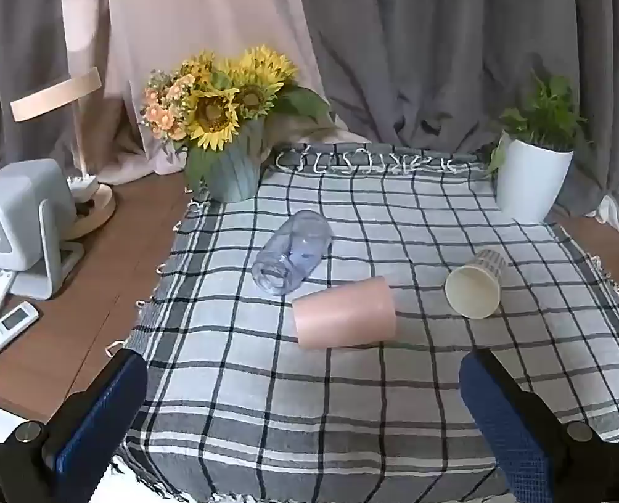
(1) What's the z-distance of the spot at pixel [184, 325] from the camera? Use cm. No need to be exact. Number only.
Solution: 46
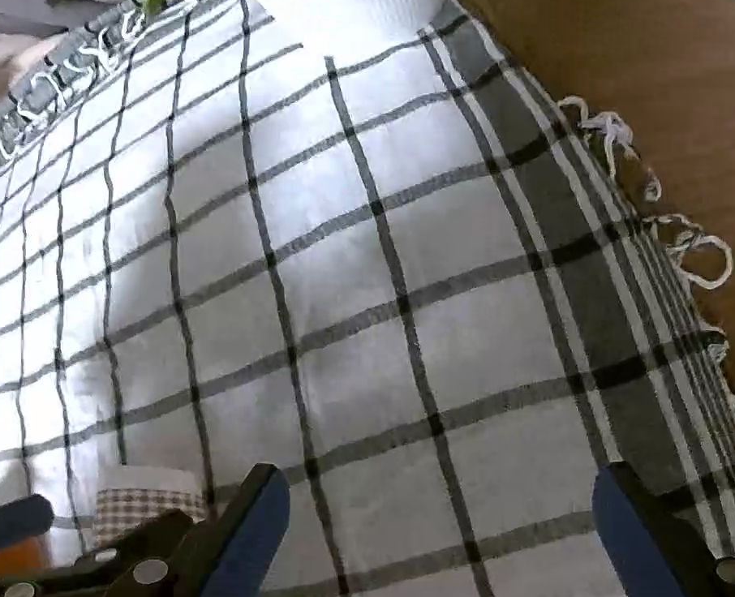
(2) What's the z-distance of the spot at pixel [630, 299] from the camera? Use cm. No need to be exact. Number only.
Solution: 18
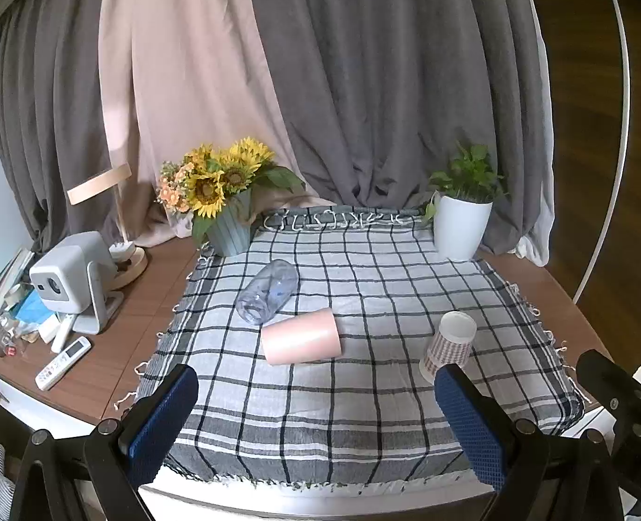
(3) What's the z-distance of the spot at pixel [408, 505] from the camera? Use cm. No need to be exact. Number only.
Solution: 42
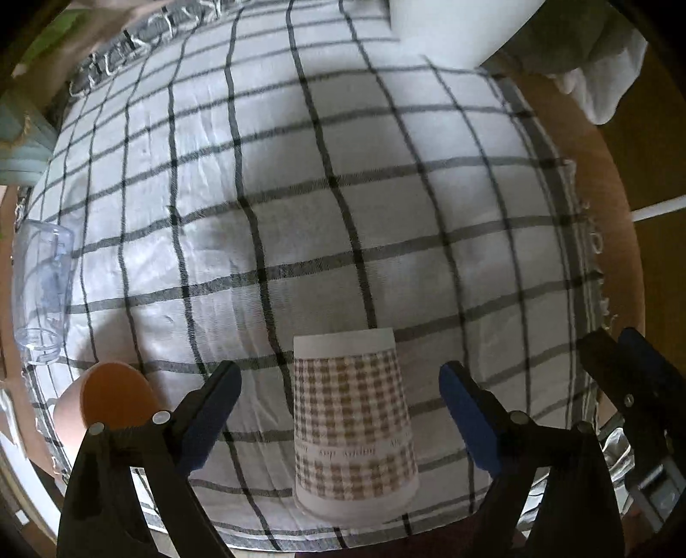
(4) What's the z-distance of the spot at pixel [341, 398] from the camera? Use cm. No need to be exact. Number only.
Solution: 10
